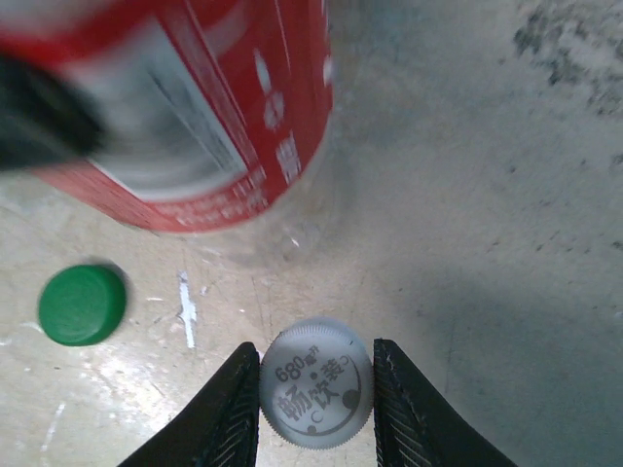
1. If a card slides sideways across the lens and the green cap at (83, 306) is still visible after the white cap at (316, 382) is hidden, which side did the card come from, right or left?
right
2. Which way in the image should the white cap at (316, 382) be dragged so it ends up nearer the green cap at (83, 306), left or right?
left
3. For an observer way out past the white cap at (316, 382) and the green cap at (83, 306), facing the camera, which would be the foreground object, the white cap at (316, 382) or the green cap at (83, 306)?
the green cap
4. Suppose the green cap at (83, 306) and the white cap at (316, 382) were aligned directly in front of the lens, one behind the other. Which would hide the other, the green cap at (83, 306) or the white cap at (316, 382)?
the white cap
